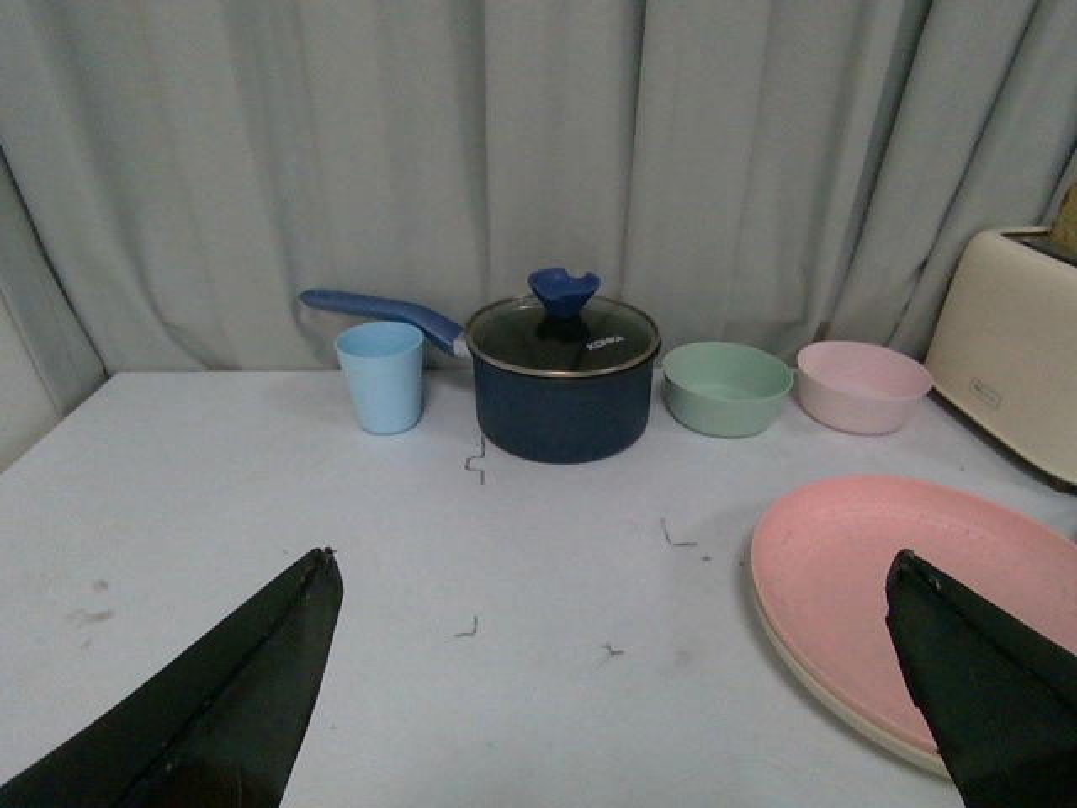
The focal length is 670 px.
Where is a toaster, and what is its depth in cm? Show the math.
Pixel: (1000, 361)
Edge pixels: (1000, 231), (1000, 440)
Apparent span = 440 - 231 = 209 px
Actual span: about 18.9 cm
Distance = focal length * actual span / apparent span = 670 * 18.9 / 209 = 60.6 cm
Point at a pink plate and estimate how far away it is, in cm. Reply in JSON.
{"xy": [828, 539], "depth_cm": 47.3}
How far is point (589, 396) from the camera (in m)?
0.54
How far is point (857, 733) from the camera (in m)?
0.36
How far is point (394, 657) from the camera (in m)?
0.40
